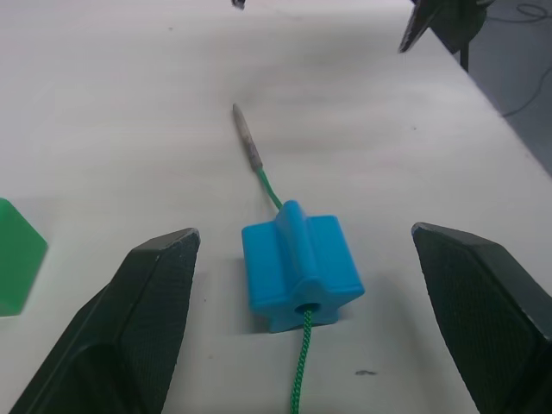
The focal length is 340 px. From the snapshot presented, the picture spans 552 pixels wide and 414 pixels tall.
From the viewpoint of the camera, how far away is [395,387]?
94 mm

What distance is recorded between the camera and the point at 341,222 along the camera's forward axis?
0.439 ft

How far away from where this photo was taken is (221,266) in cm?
12.2

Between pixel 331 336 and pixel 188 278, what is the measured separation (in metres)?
0.047

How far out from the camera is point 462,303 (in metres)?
0.074

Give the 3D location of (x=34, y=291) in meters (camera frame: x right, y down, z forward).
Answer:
(-0.086, 0.030, 0.119)

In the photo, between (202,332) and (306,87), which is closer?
(202,332)

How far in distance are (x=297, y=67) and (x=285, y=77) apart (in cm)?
1.6

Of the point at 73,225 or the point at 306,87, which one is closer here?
the point at 73,225

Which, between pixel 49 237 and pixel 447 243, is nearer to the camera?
pixel 447 243

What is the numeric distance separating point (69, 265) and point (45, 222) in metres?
0.027

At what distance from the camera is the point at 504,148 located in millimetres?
169

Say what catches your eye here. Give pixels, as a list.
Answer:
- green lace (298,370)

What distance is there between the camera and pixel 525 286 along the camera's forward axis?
0.207ft

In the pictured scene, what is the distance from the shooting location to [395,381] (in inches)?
3.73

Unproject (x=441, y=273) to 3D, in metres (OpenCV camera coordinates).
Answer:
(0.042, 0.017, 0.085)

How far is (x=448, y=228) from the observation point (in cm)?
9.2

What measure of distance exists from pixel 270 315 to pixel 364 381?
1.29 inches
